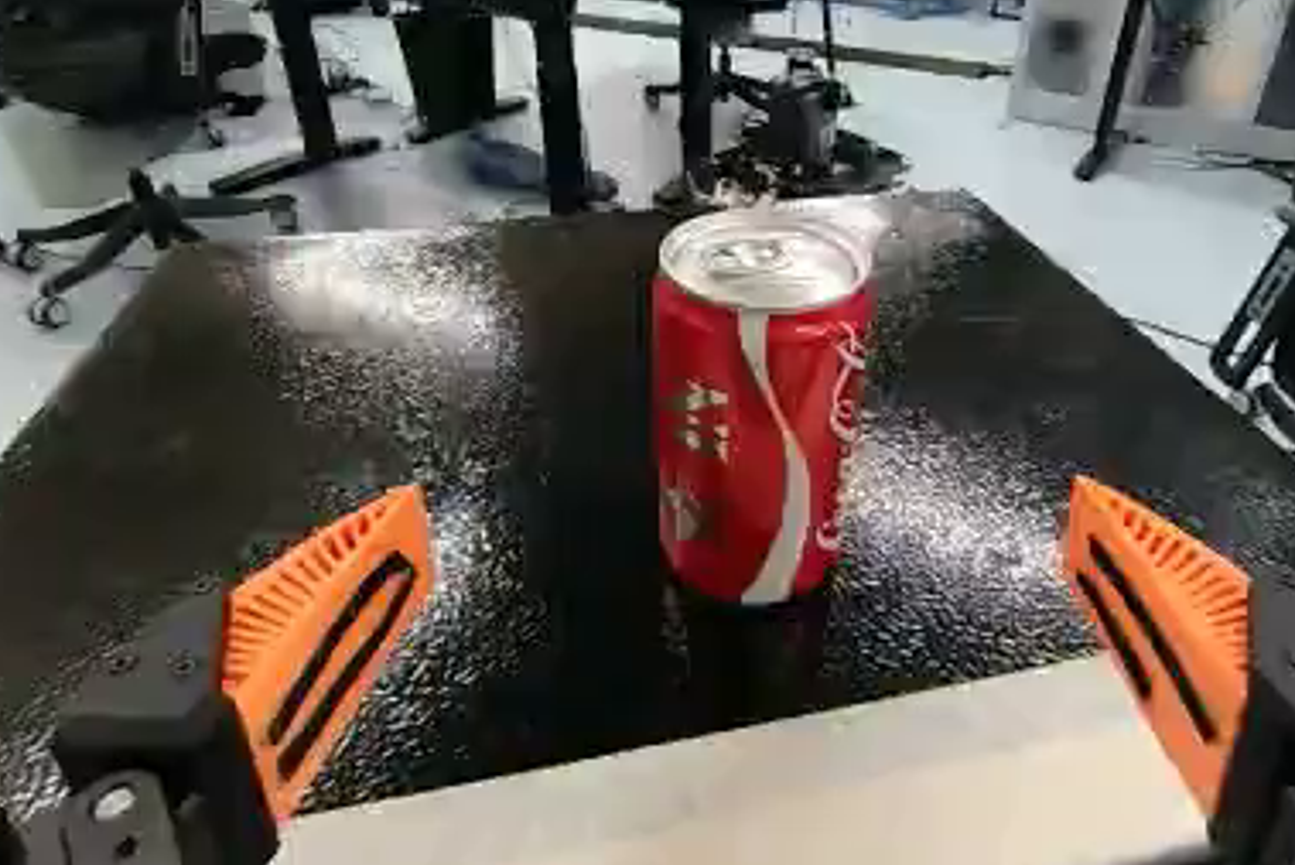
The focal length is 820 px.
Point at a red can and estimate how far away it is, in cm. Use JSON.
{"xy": [736, 449], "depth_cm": 20.6}
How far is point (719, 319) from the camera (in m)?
0.188
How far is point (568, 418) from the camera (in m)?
0.313
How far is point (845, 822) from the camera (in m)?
0.186
